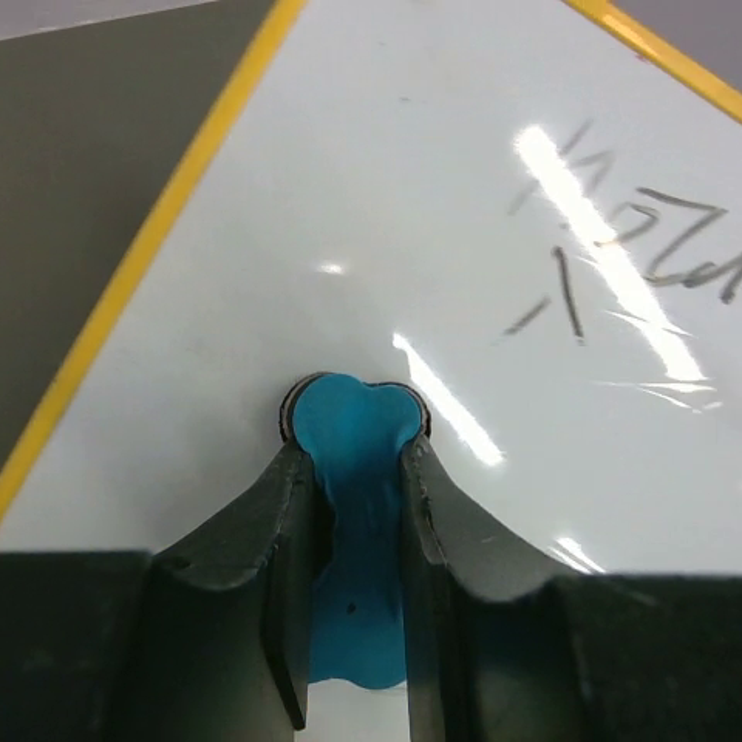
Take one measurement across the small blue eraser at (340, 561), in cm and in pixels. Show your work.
Real size ≈ 6.2 cm
Edge pixels: (330, 679), (358, 380)
Size in the image = √((358 − 330)² + (679 − 380)²) = 300 px
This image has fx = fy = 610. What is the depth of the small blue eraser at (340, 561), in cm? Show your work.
Depth = focal length × real size ÷ size in the image = 610 × 6.2 ÷ 300 = 12.6 cm
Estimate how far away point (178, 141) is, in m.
0.27
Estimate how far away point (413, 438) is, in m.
0.13
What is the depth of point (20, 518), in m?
0.15
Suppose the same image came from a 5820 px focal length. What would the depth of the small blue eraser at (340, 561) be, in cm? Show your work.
Depth = focal length × real size ÷ size in the image = 5820 × 6.2 ÷ 300 = 120.3 cm
